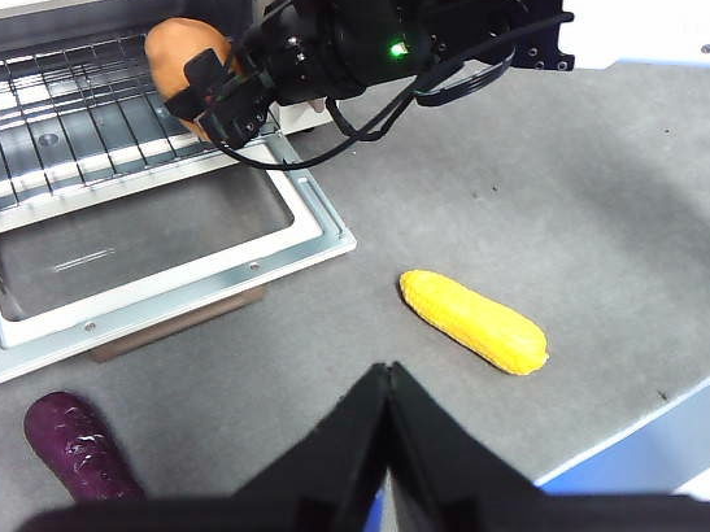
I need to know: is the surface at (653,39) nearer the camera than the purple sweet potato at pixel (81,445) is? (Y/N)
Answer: Y
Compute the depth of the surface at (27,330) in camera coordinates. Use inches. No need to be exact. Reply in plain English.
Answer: From the look of it, the surface at (27,330) is 17 in from the camera.
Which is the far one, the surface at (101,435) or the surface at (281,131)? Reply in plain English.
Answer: Between the surface at (281,131) and the surface at (101,435), the one that lies farther from the camera is the surface at (281,131).
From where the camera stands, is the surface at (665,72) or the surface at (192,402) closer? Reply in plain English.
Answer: Looking at the surface at (665,72) and the surface at (192,402), what sits nearer the lens is the surface at (192,402).
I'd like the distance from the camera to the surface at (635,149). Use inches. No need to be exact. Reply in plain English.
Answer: In camera coordinates, the surface at (635,149) has a depth of 25 in.
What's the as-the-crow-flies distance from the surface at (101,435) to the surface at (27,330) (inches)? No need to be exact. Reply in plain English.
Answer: Between the surface at (101,435) and the surface at (27,330), the distance is 4 in.
